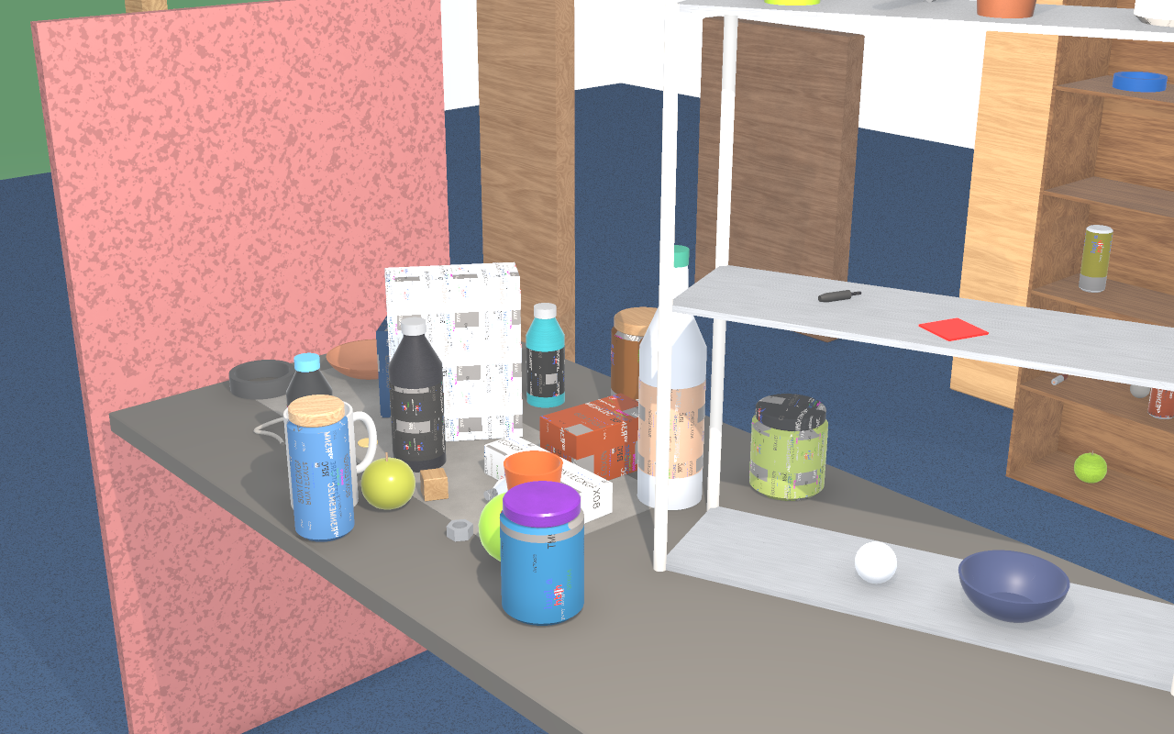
Q: How much distance lies between the jar at 788,447 and the bowl at 1013,584, point to point? Reply in plain English.
A: About 0.30 m.
Q: Which is farther from the spot the photo was taken from, the jar at 788,447 or the point at 443,175? Reply in plain English.
A: The point at 443,175, by depth.
Q: what is the distance from camera to the point at 884,277 minus the distance to the point at 1021,581
Reply in plain English.
A: 3.06 m behind.
Q: Out of the point at 1150,629 and the point at 1118,253, which one is the farther away? Reply in plain English.
A: I'd go with the point at 1118,253.
Q: Please verify whether the lens is less than 3 m from the bowl at 1013,584. True or false?
A: true
Q: Camera-to-plug at 837,295 range? Reply in plain English.
A: Estimated at 1.39 m.
